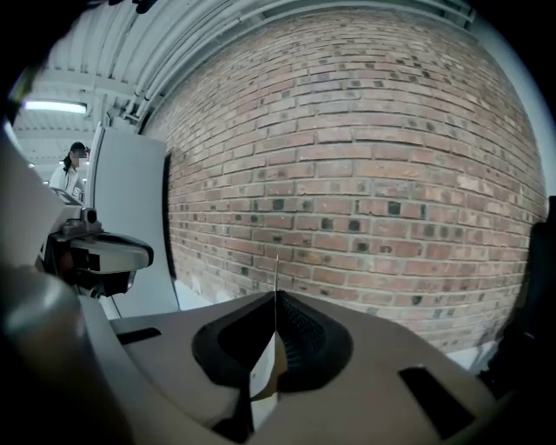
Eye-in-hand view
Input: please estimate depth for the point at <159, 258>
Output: The point at <159, 258> sits 79.5 cm from the camera.
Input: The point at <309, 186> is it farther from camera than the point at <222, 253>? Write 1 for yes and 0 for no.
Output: 0
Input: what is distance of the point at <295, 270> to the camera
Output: The estimated depth of the point at <295, 270> from the camera is 46.7 cm.
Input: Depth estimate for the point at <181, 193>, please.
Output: In camera coordinates, the point at <181, 193> has a depth of 76.0 cm.
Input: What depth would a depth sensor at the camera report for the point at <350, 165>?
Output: The point at <350, 165> lies at roughly 35.2 cm from the camera.
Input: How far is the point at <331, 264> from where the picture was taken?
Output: Relative to the camera, the point at <331, 264> sits at a depth of 40.9 cm.
